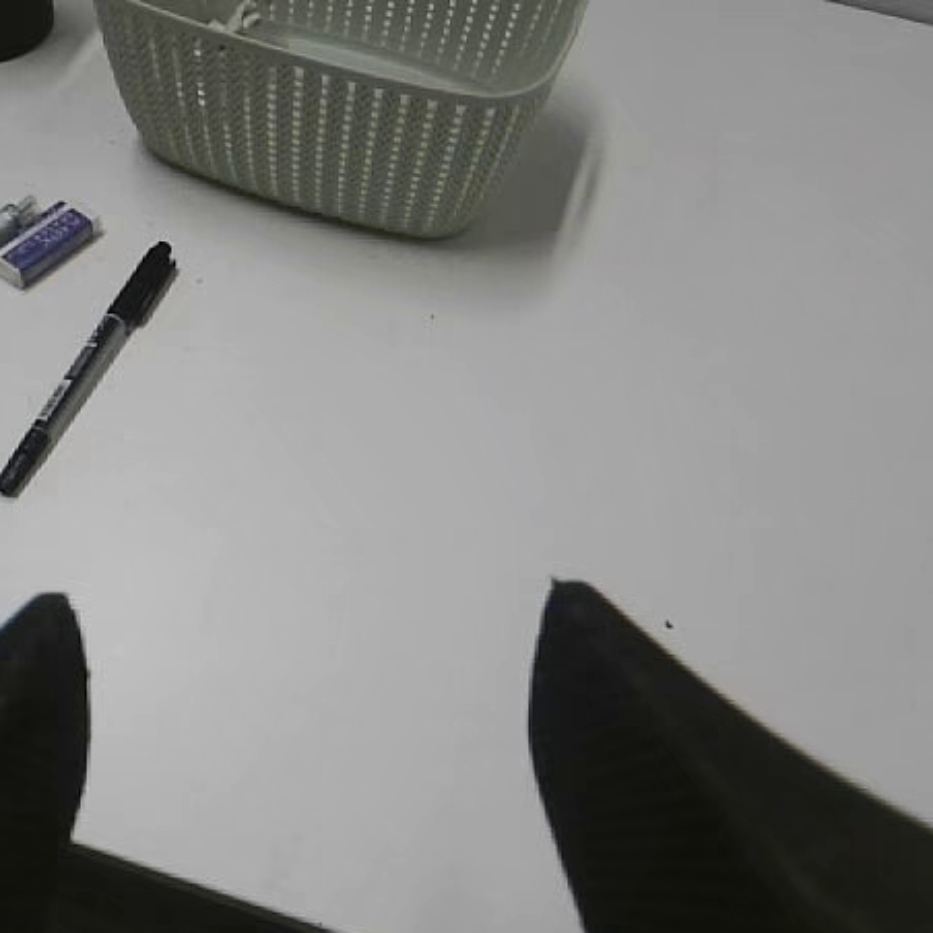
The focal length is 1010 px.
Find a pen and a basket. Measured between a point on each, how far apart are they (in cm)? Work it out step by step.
Pen: at (131, 308), depth ≈ 41.9 cm
Basket: at (378, 112), depth ≈ 39.9 cm
Offset across the image ≈ 12.5 cm
Depth offset = 41.9 - 39.9 = 2.0 cm
Straight-line distance = √(offset across the image² + depth offset²) = √(12.5² + 2.0²) = 12.7 cm
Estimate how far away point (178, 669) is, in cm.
34.0
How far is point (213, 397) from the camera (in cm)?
40.5
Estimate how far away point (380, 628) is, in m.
0.35
